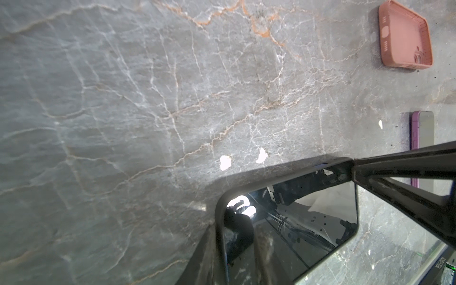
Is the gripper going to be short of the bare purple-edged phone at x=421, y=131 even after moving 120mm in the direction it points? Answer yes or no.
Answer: yes
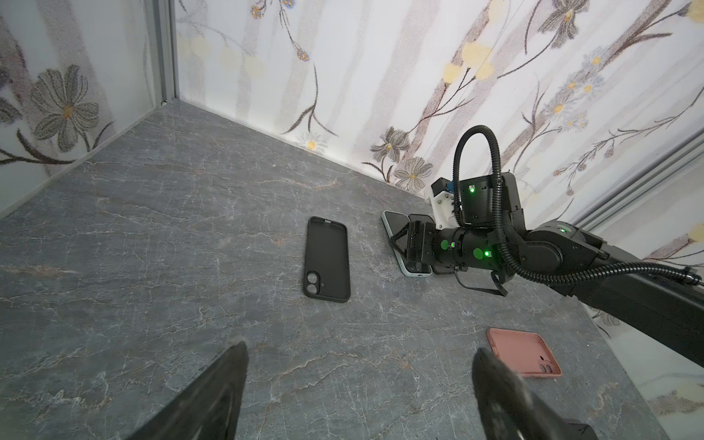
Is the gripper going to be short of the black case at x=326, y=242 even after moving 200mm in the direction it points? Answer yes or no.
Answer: yes
